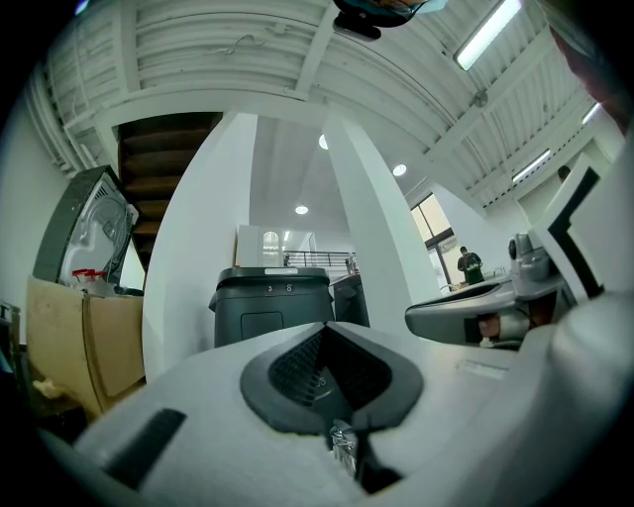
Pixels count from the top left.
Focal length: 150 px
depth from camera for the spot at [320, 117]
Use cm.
104.6 cm
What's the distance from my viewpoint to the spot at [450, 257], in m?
4.454 m
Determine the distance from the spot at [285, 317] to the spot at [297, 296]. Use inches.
3.8 in
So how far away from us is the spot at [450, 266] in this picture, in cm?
443.6 cm
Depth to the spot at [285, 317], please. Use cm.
54.3 cm
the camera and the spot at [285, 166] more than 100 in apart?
yes
